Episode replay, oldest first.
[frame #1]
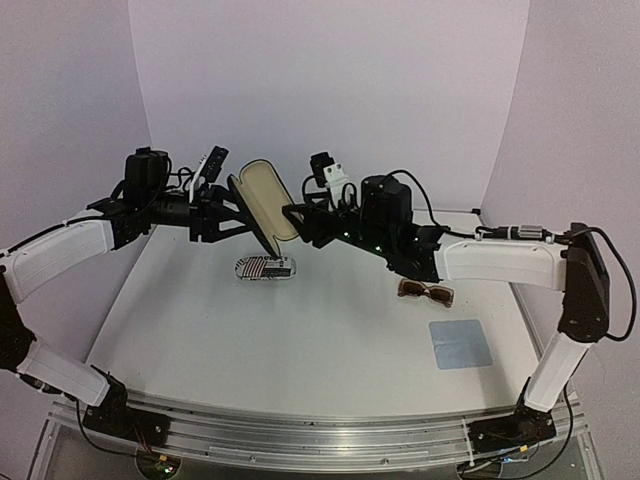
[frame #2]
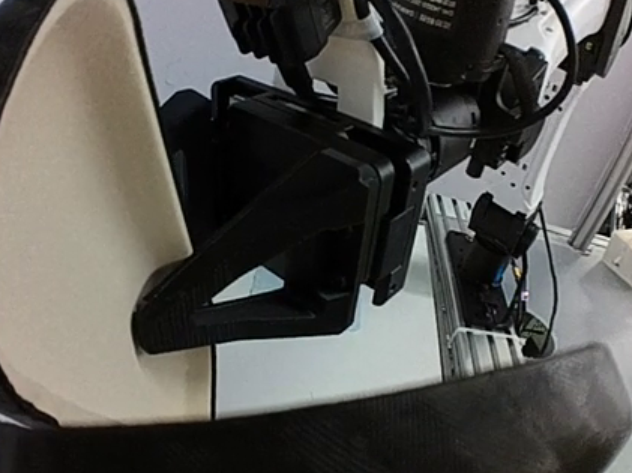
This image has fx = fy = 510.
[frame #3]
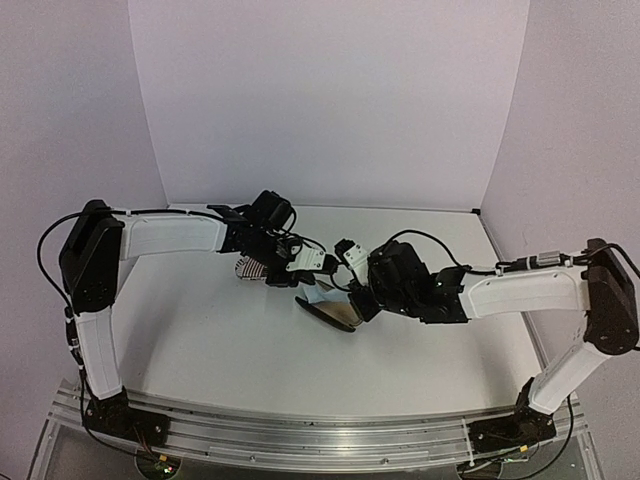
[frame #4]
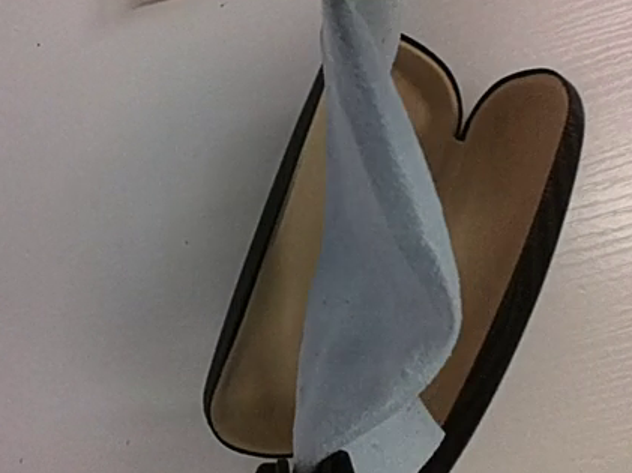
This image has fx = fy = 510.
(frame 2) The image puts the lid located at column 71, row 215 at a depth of 11 cm.
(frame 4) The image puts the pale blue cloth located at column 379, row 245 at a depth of 10 cm.
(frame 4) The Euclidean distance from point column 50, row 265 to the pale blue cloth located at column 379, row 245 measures 23 cm.
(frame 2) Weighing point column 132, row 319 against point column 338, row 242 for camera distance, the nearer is point column 132, row 319.
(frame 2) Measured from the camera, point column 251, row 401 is 48 cm away.
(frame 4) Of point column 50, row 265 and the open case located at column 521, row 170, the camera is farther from point column 50, row 265.
